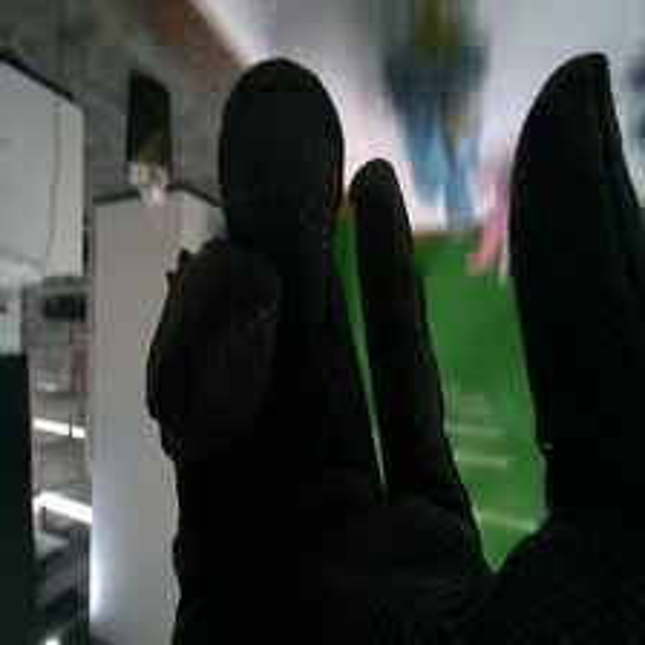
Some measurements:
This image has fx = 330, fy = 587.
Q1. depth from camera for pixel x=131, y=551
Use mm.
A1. 2569 millimeters

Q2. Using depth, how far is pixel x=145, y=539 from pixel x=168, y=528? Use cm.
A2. 22.8 centimeters

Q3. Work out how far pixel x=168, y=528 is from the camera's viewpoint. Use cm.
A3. 247.9 centimeters

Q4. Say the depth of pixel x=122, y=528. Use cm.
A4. 259.7 centimeters

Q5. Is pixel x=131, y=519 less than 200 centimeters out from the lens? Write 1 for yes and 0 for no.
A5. 0

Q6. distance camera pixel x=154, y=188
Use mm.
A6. 1696 millimeters

